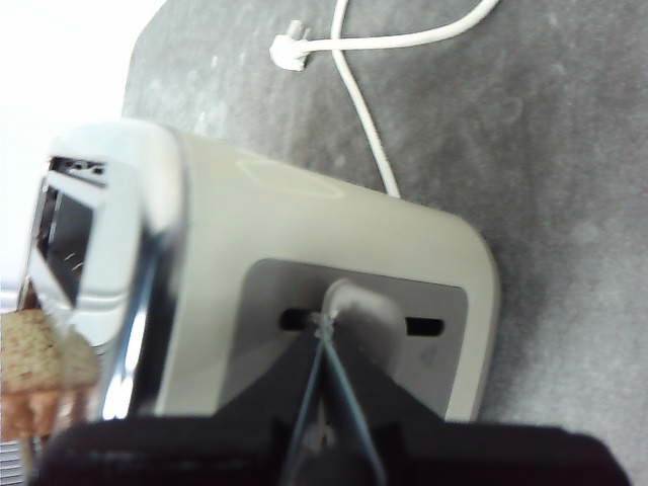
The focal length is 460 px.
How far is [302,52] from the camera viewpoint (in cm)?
39.0

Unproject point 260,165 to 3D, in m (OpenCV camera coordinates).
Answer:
(-0.023, -0.025, 0.148)

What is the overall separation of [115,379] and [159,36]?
0.769 meters

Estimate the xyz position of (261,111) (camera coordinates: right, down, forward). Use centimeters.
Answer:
(-6.9, -12.7, 44.9)

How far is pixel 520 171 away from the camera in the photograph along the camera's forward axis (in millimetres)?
229

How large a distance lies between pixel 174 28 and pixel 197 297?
2.277 ft

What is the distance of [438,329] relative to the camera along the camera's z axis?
18.2 centimetres

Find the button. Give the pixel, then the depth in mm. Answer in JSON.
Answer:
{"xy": [354, 305], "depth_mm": 136}

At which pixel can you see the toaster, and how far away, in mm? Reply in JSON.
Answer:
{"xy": [305, 233], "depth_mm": 141}

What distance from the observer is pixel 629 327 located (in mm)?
185

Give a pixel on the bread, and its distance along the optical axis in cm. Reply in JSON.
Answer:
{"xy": [30, 354], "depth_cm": 19.9}

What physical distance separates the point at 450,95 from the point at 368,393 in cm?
22.3

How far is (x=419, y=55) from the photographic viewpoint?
0.957 ft

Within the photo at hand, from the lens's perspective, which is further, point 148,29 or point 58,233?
point 148,29

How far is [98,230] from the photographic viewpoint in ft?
0.459

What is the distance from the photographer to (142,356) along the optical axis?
0.115 meters

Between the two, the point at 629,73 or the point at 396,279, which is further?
the point at 629,73

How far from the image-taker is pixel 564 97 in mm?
217

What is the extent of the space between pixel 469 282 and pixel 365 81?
0.644 feet
